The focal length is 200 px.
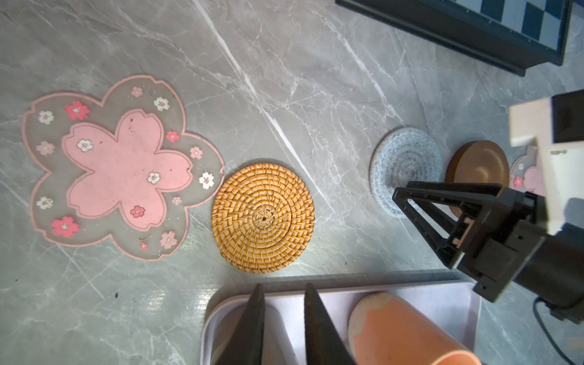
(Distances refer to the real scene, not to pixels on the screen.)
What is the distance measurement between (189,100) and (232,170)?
0.235 feet

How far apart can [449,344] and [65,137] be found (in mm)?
361

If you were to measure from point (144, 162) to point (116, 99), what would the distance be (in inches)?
2.12

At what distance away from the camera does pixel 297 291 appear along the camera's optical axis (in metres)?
0.226

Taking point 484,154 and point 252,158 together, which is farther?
point 484,154

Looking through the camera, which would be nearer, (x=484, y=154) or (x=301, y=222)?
(x=301, y=222)

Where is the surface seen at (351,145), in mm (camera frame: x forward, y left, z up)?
(239, -78, 37)

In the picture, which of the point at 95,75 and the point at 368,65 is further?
the point at 368,65

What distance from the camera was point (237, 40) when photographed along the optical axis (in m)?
0.199

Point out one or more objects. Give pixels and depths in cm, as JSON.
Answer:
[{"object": "spiral coaster", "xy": [405, 167], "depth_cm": 25.5}]

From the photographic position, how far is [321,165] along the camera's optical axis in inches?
9.11

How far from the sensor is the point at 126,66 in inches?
6.98

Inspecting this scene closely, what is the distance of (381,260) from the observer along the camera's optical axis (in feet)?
0.863

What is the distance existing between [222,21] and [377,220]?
10.47 inches

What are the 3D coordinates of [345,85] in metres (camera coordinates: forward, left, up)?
(0.232, -0.069, 0.099)

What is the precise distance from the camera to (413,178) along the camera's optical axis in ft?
0.851

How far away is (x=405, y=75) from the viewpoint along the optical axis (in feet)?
0.828

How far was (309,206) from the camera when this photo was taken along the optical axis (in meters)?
0.222
